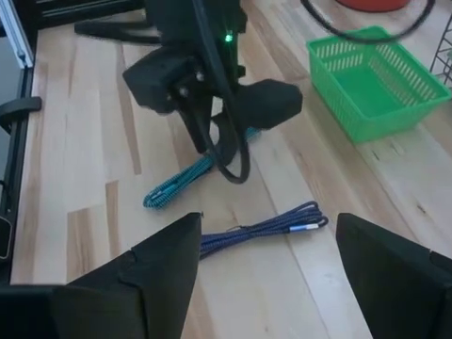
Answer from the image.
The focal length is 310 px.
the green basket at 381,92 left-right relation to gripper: right
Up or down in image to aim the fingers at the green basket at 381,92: up
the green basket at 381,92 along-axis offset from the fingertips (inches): 13.2
